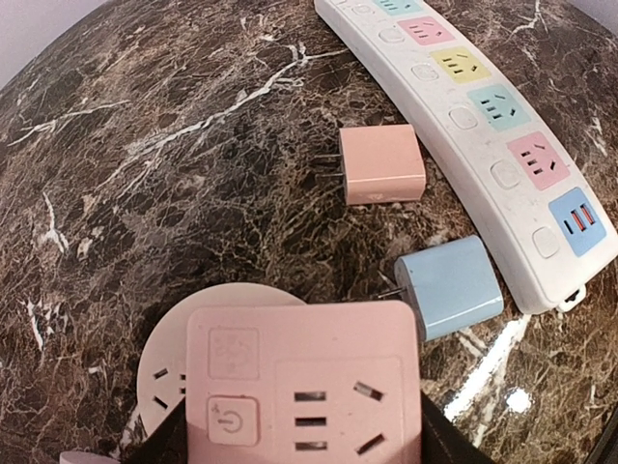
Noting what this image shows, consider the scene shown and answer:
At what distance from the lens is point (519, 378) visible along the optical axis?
140 millimetres

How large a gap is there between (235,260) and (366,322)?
11.5 centimetres

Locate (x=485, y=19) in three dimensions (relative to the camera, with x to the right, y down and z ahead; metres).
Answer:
(0.186, -0.215, 0.251)

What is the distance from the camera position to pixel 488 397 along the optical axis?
0.139m

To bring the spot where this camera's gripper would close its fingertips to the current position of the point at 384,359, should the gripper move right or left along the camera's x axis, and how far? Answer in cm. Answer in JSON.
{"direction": "right", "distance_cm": 1.8}

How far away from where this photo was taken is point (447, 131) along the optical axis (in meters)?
0.166

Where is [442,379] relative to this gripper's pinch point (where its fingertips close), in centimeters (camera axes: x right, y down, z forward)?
(6.9, 2.0, 5.4)

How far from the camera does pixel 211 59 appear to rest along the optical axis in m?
0.250

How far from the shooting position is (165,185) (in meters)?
0.205

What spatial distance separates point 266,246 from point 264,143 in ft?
0.233

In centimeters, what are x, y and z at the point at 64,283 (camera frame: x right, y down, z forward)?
(-16.2, 3.4, 18.5)

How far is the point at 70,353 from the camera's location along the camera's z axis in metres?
0.167

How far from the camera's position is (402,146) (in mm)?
168

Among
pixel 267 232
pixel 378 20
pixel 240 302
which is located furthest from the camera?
pixel 378 20

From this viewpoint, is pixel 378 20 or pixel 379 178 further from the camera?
pixel 378 20

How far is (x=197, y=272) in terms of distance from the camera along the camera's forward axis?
18.0 cm

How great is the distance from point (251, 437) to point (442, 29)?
0.882 feet

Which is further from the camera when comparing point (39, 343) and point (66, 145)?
point (66, 145)

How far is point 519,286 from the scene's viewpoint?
5.64 inches

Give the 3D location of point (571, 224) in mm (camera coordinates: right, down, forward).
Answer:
(146, -5, 138)

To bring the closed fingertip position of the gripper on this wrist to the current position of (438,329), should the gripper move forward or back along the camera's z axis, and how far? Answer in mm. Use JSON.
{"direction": "forward", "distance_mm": 41}

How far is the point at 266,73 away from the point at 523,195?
19.7 centimetres

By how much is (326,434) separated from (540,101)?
0.281 metres

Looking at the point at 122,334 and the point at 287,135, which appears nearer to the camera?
the point at 122,334

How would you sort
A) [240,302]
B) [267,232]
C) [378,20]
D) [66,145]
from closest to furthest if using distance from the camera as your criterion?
[240,302] → [267,232] → [378,20] → [66,145]

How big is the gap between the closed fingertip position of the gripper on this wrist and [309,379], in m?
0.027

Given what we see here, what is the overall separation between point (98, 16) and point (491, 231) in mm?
511
